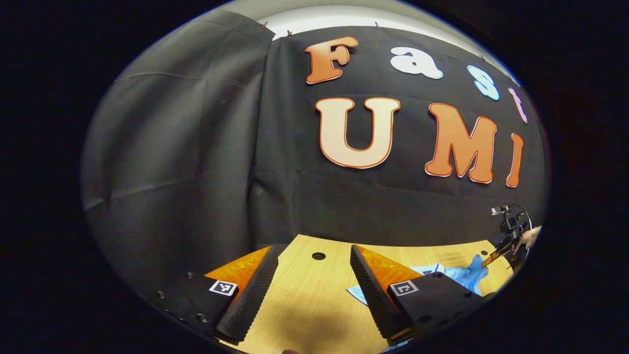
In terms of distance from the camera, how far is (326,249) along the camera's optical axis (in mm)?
622

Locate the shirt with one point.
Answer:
[459, 273]

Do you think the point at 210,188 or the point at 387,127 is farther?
the point at 387,127

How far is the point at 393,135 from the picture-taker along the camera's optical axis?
52.0 cm

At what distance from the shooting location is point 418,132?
0.470m

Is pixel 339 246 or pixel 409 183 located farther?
pixel 339 246

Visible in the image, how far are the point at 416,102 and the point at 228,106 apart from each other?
0.715m

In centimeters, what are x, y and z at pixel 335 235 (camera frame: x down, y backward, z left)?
(30.3, -71.1, -10.4)

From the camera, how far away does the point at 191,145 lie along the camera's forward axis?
1.214 feet

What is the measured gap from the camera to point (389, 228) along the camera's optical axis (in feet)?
1.972

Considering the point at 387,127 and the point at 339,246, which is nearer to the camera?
the point at 387,127

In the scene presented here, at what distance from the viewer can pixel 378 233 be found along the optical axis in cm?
62.5

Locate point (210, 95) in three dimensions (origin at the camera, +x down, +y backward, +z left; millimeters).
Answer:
(-334, -380, 362)

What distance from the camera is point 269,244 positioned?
64.9cm

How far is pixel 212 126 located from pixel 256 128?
201mm

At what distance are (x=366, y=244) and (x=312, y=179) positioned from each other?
1.423ft

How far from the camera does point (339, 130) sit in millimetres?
610

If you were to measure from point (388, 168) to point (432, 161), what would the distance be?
18.2 centimetres
